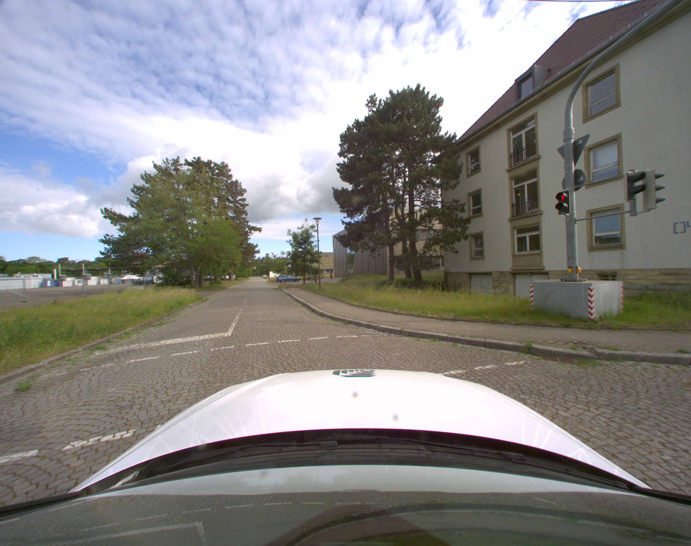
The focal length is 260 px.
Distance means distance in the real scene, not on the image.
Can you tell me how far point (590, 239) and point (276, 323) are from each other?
16.9 meters

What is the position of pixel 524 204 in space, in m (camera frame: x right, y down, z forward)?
(13.05, -4.94, 19.38)

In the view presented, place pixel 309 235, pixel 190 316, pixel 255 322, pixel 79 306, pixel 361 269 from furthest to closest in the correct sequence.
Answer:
1. pixel 361 269
2. pixel 309 235
3. pixel 79 306
4. pixel 190 316
5. pixel 255 322

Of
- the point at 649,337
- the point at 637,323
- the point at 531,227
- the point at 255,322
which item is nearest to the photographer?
the point at 649,337

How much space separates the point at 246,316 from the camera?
9.74 metres

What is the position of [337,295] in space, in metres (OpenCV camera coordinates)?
(-0.70, 1.31, 14.27)

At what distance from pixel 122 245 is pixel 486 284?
1594 inches

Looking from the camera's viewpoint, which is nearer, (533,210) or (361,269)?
(533,210)

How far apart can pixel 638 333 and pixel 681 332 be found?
79 centimetres

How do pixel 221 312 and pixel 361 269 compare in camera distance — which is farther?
pixel 361 269

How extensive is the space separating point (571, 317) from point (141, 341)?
10.9 metres

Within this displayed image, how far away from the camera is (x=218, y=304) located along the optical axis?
572 inches

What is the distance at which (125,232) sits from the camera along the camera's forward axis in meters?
31.0

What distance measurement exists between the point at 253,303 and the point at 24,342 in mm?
9198

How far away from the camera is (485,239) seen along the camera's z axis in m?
20.6

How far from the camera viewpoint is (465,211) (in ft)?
73.8

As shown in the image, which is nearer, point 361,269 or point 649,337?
point 649,337

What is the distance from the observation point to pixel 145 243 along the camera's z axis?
1340 inches

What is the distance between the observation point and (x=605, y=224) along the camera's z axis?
51.0ft

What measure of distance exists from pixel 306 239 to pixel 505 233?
1984cm

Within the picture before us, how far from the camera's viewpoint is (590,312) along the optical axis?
20.3ft

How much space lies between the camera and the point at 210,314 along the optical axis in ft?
35.5

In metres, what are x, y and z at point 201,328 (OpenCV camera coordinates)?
(-4.59, 1.72, 7.94)
